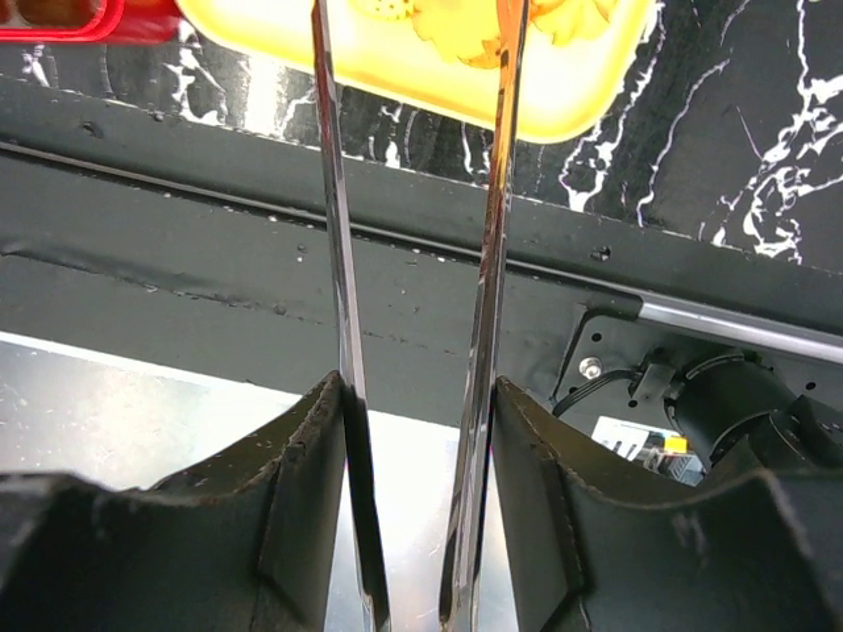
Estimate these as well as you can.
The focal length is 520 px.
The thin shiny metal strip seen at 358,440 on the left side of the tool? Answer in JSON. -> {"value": true}
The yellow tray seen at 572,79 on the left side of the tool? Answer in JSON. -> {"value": false}
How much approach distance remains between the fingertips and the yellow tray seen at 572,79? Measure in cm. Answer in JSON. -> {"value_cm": 17.5}
